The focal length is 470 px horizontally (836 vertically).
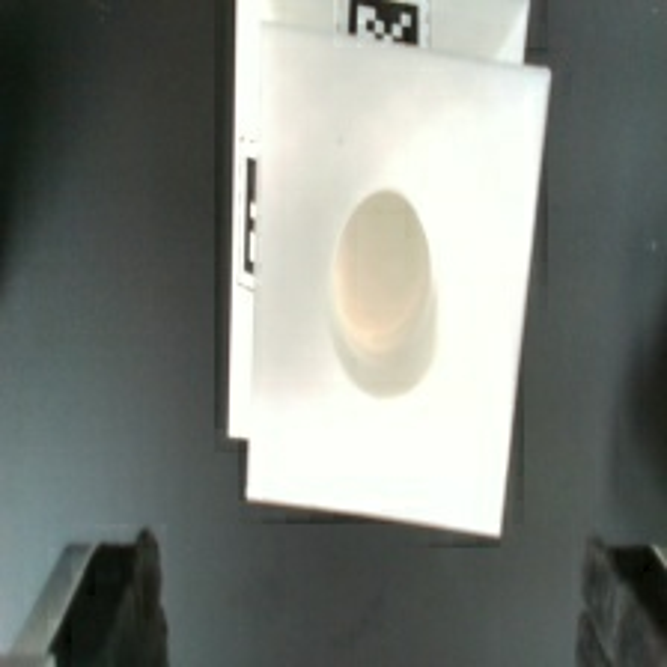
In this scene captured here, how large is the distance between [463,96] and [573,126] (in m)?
0.079

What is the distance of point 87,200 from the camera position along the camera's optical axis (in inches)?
6.11

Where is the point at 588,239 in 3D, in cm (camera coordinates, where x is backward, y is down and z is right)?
(-16.0, -1.7, 8.5)

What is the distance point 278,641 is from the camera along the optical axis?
0.179 metres

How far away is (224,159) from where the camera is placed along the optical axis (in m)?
0.154

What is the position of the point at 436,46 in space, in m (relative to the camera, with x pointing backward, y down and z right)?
(-0.150, -0.050, 0.031)

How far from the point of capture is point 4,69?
14.9 cm

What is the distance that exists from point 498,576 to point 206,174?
13.3 cm

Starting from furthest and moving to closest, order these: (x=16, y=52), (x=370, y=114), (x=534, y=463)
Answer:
(x=534, y=463) → (x=16, y=52) → (x=370, y=114)

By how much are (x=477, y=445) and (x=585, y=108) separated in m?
0.090

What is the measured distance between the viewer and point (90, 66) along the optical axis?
0.150 metres

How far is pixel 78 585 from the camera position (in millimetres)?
71

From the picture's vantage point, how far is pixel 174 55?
0.491 ft

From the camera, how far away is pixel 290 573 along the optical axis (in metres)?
0.175

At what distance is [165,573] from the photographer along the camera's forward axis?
174mm

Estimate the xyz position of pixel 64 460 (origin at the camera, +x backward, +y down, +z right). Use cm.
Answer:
(-16.7, 2.6, -9.7)

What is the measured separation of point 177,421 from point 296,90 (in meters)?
0.097

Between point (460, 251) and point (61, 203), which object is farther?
point (61, 203)

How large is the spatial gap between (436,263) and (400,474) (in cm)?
2.7

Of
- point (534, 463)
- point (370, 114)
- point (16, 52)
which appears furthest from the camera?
point (534, 463)

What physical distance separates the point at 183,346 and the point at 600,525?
155 millimetres

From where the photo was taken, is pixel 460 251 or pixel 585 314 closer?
pixel 460 251

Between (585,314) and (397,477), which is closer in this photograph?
(397,477)
